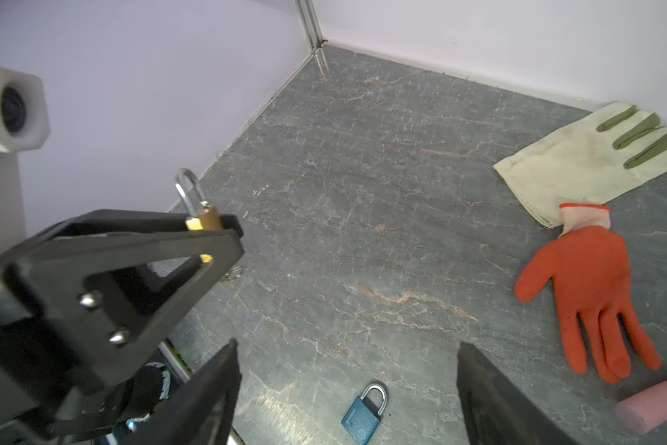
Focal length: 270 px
- What's the sideways correction so the jaws line up with the blue padlock? (in cm) Count right as positive.
= 1.8
- how much further does the gripper need to advance to be level with the blue padlock
(in cm)
= 12.1
- Figure out the distance from the fingertips to the orange glove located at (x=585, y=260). (in cm)
= 39.8
- how far is the blue padlock off the gripper line vertically in the hand cam
(in cm) Count down as positive.
= 28.4
